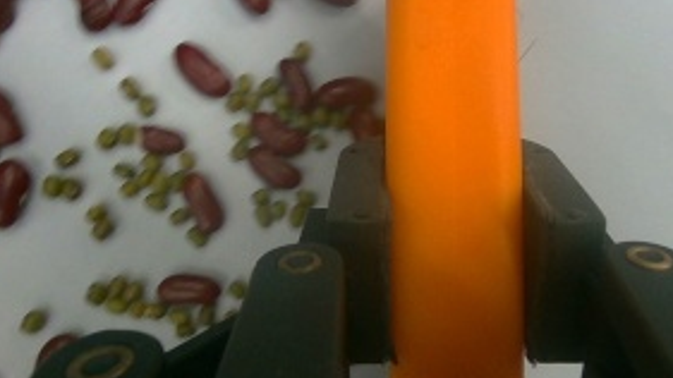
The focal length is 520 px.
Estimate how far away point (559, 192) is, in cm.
7.6
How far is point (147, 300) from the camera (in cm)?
12.9
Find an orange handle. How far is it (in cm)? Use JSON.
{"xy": [451, 34], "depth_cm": 7.1}
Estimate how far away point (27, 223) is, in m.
0.124
